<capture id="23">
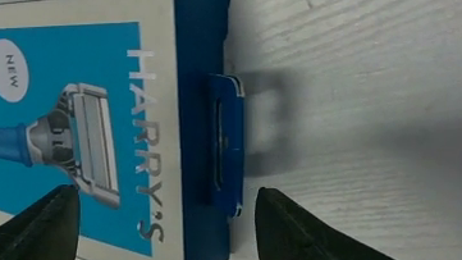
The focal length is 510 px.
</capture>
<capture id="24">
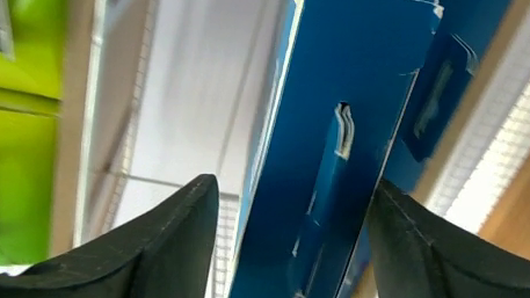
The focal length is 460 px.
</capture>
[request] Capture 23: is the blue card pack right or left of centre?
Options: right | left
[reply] left
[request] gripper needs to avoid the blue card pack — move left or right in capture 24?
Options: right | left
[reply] left
